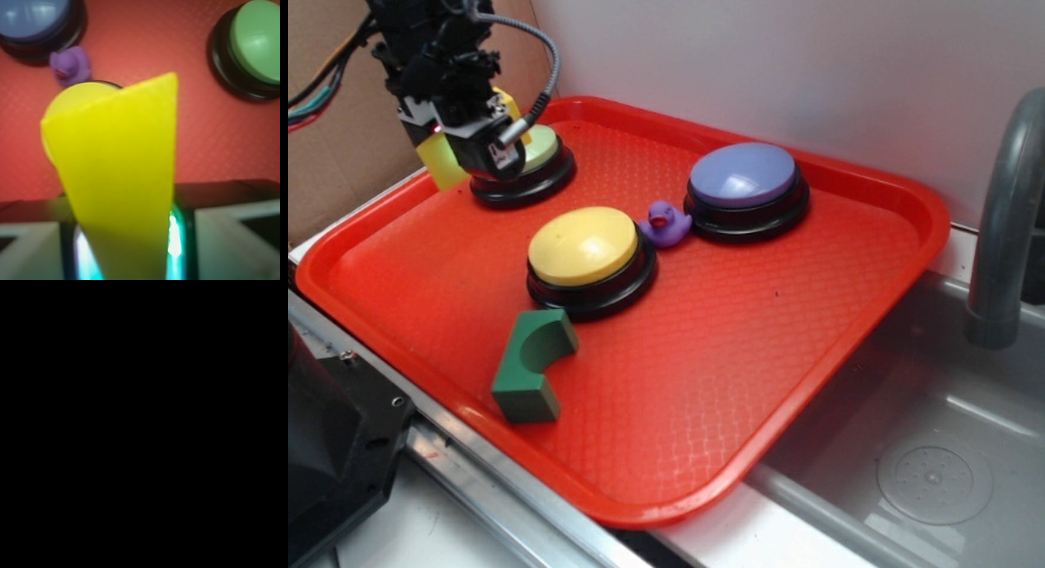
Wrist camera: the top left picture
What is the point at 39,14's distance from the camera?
0.137 metres

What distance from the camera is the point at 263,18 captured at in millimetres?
142

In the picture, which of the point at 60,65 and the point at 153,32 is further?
the point at 153,32

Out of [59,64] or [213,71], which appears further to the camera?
[213,71]

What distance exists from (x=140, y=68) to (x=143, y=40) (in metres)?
0.026

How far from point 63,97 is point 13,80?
0.233ft

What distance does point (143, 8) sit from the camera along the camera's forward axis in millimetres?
175

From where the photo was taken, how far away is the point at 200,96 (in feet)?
0.565

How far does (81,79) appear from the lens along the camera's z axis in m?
0.157

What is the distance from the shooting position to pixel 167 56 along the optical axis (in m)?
0.173

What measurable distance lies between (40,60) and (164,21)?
0.118 m

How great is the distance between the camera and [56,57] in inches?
5.87

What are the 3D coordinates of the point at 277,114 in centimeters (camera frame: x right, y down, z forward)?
(12.6, -2.3, 17.5)

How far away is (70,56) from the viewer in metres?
0.146

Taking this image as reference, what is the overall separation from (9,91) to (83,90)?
84 mm

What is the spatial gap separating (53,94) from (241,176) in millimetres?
182

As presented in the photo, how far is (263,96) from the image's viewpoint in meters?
0.163

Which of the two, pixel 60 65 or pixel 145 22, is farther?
pixel 145 22

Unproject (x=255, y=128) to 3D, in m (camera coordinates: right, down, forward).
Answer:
(0.103, -0.010, 0.173)

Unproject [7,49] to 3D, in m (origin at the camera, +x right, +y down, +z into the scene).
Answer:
(-0.115, -0.080, 0.154)

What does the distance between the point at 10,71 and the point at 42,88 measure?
3.7 centimetres
